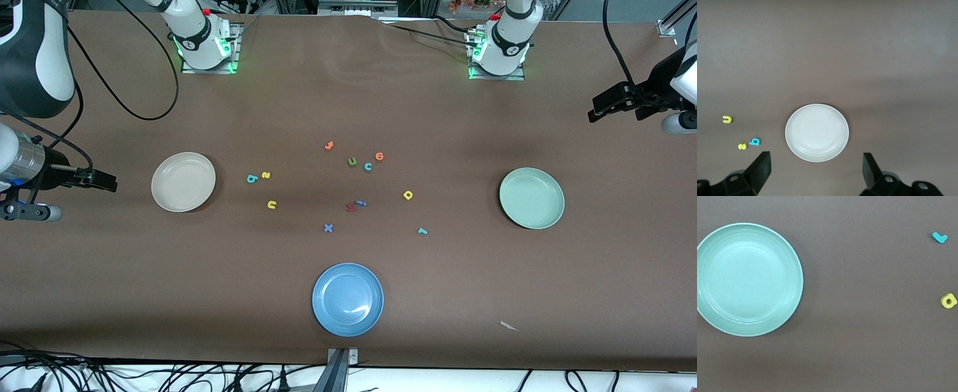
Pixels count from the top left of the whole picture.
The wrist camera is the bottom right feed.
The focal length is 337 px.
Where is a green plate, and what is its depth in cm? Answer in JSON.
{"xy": [745, 280], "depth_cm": 60.1}
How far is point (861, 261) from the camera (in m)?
0.606
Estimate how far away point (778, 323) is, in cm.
60.0
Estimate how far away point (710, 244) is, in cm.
57.7
